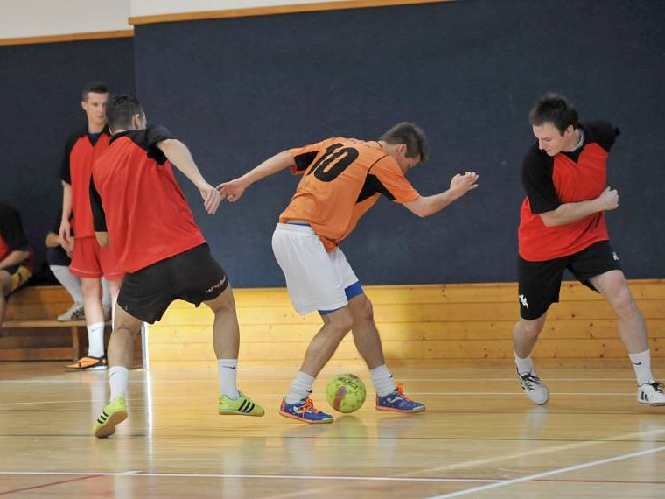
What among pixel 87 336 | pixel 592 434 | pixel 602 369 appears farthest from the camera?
pixel 87 336

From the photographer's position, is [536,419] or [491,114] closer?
[536,419]

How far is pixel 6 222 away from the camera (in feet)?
54.9

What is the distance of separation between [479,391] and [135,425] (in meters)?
2.56

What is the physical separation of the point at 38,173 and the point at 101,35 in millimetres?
1387

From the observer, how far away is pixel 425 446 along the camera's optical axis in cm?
792

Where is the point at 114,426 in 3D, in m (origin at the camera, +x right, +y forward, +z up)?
(-0.96, 8.81, -0.78)

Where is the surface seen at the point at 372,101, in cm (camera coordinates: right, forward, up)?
(29, 1473, 109)

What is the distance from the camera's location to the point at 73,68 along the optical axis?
17.4 meters

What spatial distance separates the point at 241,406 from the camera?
9366 millimetres

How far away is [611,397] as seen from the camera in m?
10.6

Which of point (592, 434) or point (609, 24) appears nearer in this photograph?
point (592, 434)

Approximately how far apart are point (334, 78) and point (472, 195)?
1383mm

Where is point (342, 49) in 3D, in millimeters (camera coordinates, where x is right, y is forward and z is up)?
(75, 14805, 1486)

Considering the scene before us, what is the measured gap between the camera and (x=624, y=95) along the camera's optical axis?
1397 cm

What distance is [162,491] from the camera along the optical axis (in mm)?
6539

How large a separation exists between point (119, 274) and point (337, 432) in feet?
21.5

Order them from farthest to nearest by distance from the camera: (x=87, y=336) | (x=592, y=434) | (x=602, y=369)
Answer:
1. (x=87, y=336)
2. (x=602, y=369)
3. (x=592, y=434)

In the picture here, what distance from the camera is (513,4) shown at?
14.2 meters

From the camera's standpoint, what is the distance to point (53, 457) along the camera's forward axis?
26.2 feet

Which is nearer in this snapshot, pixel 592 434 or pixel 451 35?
pixel 592 434

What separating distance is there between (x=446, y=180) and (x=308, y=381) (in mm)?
5355

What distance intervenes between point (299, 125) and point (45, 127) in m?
3.50
